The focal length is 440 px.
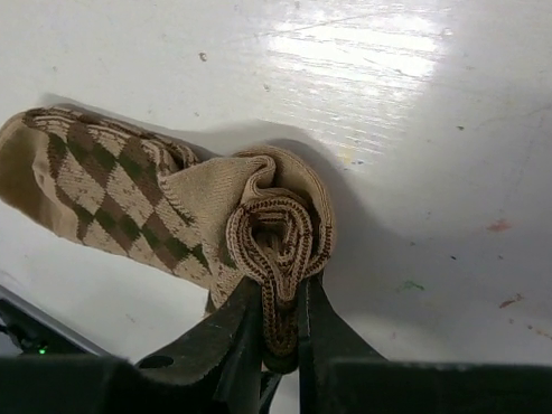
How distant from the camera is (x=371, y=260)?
0.152 metres

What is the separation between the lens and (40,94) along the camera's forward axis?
212 mm

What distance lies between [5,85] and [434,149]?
213 mm

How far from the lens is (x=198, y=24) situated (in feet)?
0.454

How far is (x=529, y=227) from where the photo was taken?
0.113 meters

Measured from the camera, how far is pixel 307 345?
0.272 ft

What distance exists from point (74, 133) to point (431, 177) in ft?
0.504

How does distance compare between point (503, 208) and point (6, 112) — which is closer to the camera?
point (503, 208)

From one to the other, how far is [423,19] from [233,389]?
0.294ft

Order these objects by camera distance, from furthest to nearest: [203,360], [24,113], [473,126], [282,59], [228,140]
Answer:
[24,113], [228,140], [282,59], [473,126], [203,360]

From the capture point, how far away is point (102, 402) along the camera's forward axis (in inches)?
1.44

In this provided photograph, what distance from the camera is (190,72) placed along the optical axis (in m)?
0.151

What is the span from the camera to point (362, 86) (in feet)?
0.390

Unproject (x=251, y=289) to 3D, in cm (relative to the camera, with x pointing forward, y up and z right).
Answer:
(12.2, -2.3, -0.7)

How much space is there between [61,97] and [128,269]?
108 mm

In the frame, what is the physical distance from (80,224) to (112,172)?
5.3 cm

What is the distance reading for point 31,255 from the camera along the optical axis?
356 mm

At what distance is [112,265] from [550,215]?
245mm

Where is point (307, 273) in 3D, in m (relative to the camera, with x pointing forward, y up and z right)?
(0.136, -0.021, 0.010)

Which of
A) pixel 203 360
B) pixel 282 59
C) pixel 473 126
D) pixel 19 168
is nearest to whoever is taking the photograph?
pixel 203 360

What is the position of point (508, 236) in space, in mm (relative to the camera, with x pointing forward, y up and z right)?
(118, -8, 64)

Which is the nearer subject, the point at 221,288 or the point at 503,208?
the point at 503,208
